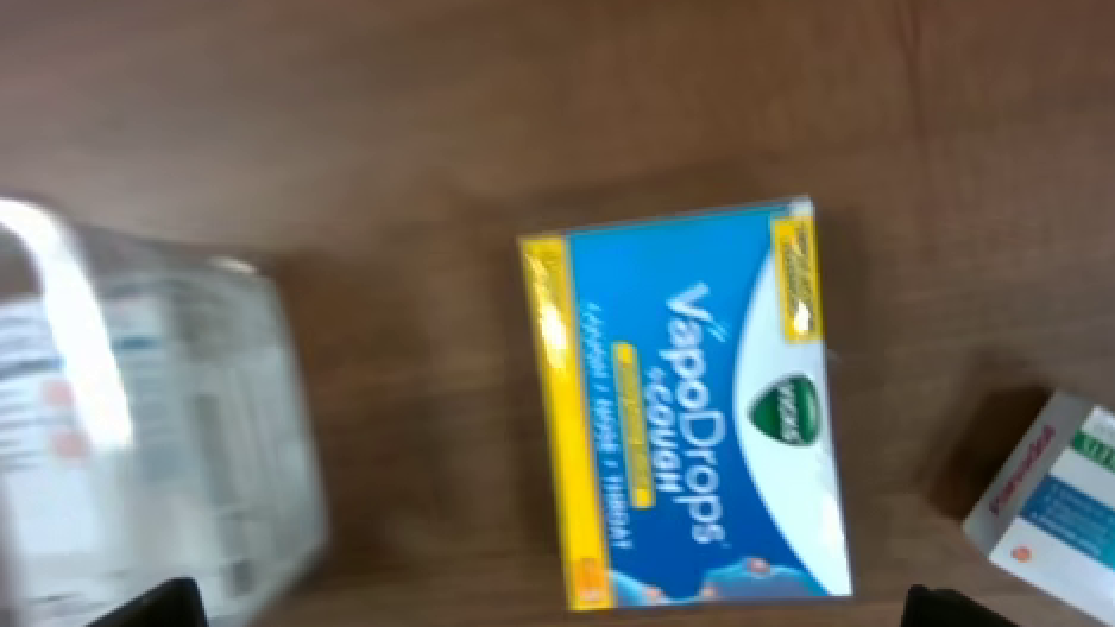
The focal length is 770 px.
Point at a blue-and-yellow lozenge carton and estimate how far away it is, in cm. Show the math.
Position in the image: (678, 307)
Opposite edges: (665, 219), (704, 601)
Size in pixels = sqrt((704 - 665)**2 + (601 - 219)**2) = 384 px
Actual size ~ 10.9 cm
Depth = focal length * actual size / size in pixels = 770 * 10.9 / 384 = 21.9 cm
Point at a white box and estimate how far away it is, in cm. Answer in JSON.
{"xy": [1106, 521], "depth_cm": 20.1}
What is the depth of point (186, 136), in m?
0.262
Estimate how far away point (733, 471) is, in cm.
21.4
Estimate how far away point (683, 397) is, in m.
0.214
